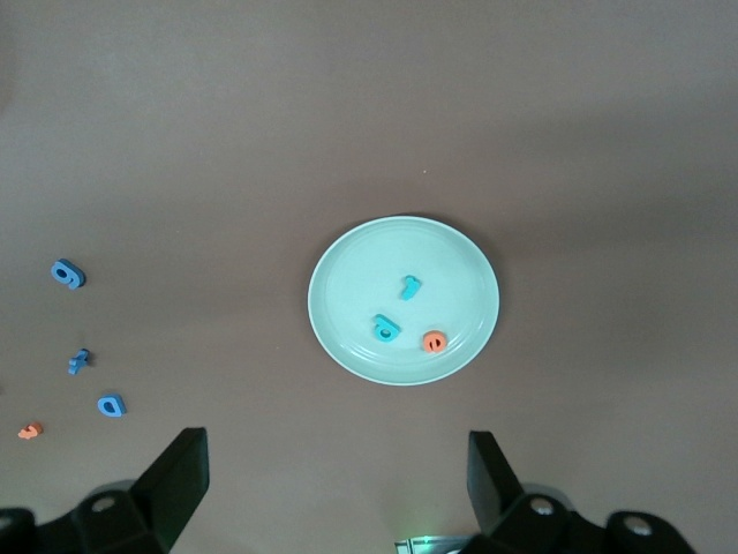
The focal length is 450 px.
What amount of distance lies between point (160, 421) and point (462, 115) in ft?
1.735

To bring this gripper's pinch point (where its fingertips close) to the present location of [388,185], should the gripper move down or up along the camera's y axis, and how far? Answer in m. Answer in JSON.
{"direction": "up", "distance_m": 0.152}

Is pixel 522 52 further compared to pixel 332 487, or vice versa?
pixel 332 487

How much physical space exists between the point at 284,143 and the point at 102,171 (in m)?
0.194

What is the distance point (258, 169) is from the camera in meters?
0.440

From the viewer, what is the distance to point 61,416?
0.595 metres

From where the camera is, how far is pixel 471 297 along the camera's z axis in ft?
1.559

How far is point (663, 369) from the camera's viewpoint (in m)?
0.503

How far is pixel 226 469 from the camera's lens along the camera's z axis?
0.617 m

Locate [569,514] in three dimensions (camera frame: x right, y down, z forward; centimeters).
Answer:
(4.6, 5.5, 10.3)

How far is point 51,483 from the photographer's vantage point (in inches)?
25.60

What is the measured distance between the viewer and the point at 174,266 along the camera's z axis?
1.610 ft

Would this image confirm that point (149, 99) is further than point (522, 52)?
Yes

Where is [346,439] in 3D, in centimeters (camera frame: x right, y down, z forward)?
(-3.3, 20.8, 57.9)

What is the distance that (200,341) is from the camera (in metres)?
0.530

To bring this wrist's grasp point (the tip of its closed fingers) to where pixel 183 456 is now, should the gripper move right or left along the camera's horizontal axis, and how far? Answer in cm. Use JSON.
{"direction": "left", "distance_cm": 4.4}

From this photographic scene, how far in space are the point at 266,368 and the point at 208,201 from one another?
8.29 inches

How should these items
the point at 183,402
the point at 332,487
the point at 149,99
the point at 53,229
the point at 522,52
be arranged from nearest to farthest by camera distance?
the point at 522,52, the point at 149,99, the point at 53,229, the point at 183,402, the point at 332,487

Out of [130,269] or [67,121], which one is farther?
[130,269]

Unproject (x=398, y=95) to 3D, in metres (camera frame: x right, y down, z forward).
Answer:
(0.024, -0.167, 0.404)

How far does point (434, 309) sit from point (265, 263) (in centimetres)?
19.0

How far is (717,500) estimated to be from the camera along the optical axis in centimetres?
57.9

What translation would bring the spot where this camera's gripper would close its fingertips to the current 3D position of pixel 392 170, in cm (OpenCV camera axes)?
(3.1, -16.5, 26.8)

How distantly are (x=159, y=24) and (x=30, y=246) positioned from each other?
0.287 meters

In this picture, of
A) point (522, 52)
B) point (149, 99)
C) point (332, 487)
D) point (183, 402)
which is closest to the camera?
point (522, 52)

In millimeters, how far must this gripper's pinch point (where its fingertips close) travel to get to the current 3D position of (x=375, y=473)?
483

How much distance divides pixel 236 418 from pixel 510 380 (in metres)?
0.348
